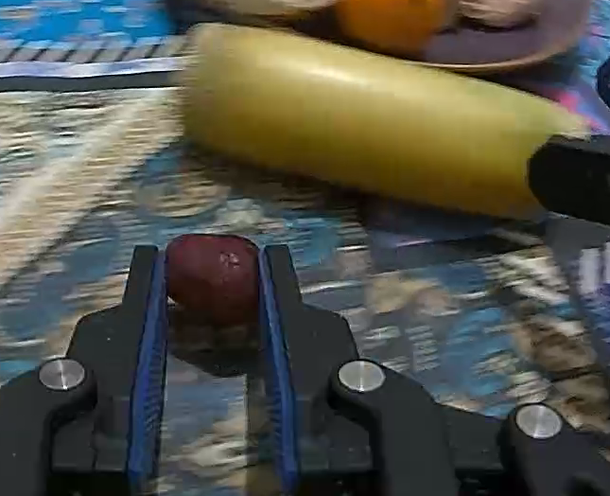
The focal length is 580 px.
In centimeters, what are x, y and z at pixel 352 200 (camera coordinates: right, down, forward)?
(1.3, -1.3, 16.4)

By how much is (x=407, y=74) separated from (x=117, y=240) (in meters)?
0.088

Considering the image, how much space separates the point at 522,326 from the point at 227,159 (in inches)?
3.77

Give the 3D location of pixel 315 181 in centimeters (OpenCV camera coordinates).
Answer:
(0.3, -1.9, 16.6)

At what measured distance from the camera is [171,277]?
0.398ft

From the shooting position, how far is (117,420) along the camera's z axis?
0.077 metres

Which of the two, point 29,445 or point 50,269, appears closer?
point 29,445

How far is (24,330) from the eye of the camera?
129 mm

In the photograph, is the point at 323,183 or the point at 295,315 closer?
the point at 295,315

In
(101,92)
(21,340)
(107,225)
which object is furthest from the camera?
(101,92)

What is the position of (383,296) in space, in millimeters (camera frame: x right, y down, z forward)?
(20, 13, 149)

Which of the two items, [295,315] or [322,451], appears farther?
[295,315]

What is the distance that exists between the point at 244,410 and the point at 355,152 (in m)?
0.069

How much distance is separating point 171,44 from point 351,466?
0.526 ft

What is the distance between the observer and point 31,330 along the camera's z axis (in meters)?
0.129

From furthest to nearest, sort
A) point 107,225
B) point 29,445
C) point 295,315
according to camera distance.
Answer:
point 107,225
point 295,315
point 29,445

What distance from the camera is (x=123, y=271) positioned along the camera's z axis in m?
0.142

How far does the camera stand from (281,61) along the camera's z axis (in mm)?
144

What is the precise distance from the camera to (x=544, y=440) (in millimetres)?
73

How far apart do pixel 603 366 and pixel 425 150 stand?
0.259 feet

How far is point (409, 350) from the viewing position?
142 millimetres

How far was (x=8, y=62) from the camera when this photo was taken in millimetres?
172

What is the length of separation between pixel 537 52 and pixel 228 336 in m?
0.138
